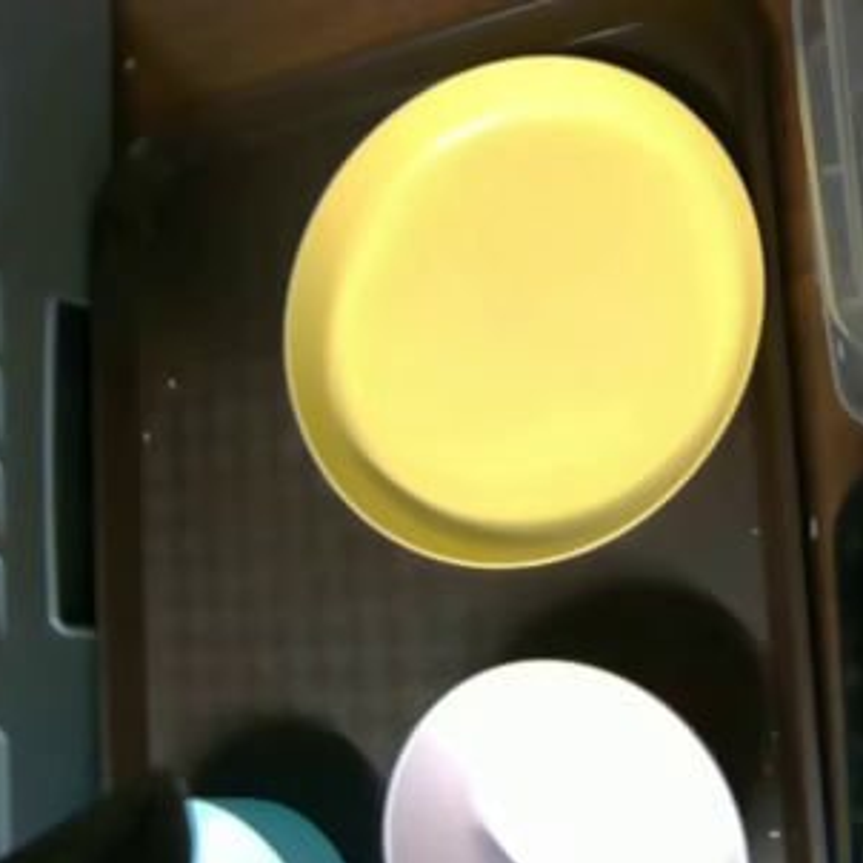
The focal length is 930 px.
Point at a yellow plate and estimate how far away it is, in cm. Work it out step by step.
Pixel: (524, 290)
Endpoints: (524, 58), (524, 564)
Apparent size = 564 - 58 = 506 px
True size ≈ 18.5 cm
Distance = focal length × true size / apparent size = 930 × 18.5 / 506 = 34.0 cm
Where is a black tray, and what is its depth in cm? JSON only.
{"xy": [278, 618], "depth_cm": 38.7}
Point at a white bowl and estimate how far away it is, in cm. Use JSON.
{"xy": [564, 832], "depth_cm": 32.7}
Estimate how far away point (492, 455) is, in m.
0.351
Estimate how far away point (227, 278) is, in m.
0.407
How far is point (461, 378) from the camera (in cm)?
35.8
